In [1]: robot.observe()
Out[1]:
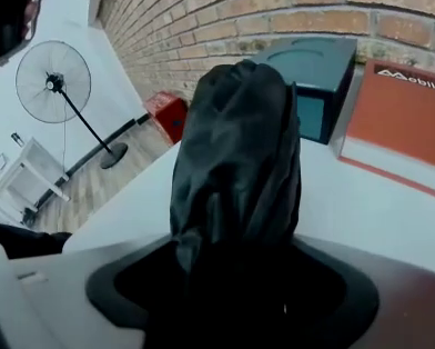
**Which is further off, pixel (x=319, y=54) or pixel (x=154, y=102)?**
pixel (x=154, y=102)

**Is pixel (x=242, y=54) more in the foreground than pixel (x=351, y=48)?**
no

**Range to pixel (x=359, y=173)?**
Somewhere near 13.2 centimetres.

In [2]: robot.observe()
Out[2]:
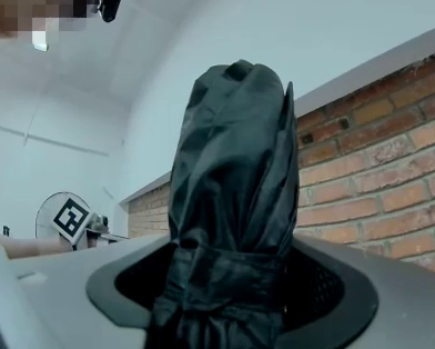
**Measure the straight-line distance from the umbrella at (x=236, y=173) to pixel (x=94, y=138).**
I'd say 287.8 centimetres.

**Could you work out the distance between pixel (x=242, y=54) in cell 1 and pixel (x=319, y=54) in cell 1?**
It's about 35.6 centimetres.

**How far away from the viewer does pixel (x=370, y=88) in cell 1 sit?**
It's roughly 14.6 centimetres from the lens.

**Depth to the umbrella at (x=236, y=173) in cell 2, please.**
About 8.1 centimetres from the camera.

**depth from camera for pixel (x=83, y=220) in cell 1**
That's 136.2 centimetres.

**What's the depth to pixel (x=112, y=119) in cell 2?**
Looks like 243.1 centimetres.

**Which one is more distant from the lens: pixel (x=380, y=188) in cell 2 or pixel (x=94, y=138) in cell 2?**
Pixel (x=94, y=138) in cell 2 is deeper.

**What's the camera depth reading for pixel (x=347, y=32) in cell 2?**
The camera is 24.7 centimetres from pixel (x=347, y=32) in cell 2.

